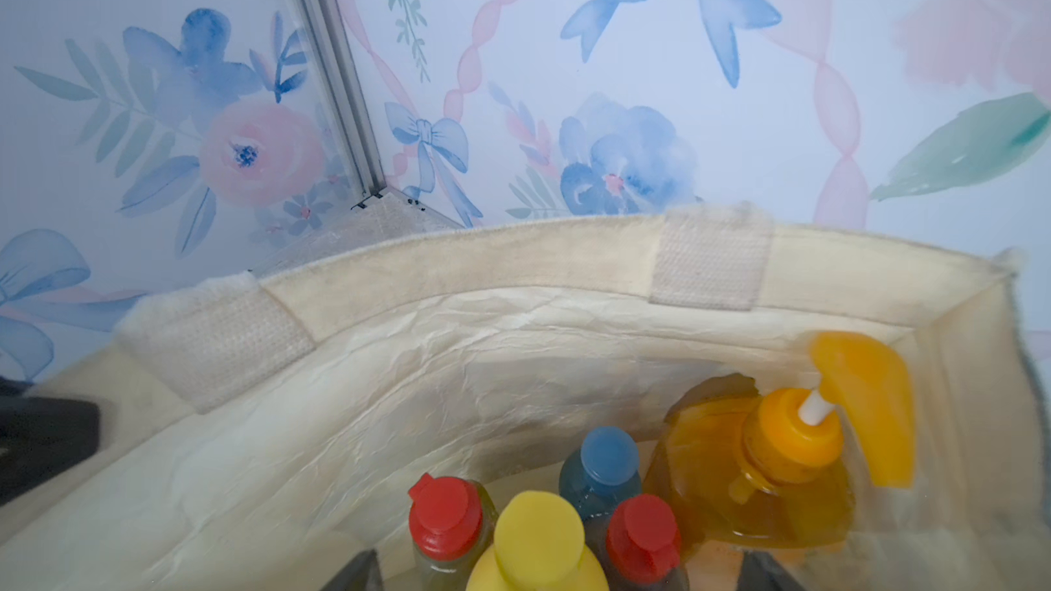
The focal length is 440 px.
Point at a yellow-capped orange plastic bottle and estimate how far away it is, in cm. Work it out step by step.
Pixel: (746, 468)
Edge pixels: (761, 395), (823, 545)
Apparent size = √((823 − 761)² + (545 − 395)²) = 162 px
Real size ≈ 7.8 cm
Distance = focal length × real size ÷ apparent size = 440 × 7.8 ÷ 162 = 21.2 cm
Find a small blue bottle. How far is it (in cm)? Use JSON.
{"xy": [599, 479], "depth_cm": 23.2}
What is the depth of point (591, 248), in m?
0.162
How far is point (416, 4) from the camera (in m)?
0.446
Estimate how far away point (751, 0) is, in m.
0.297
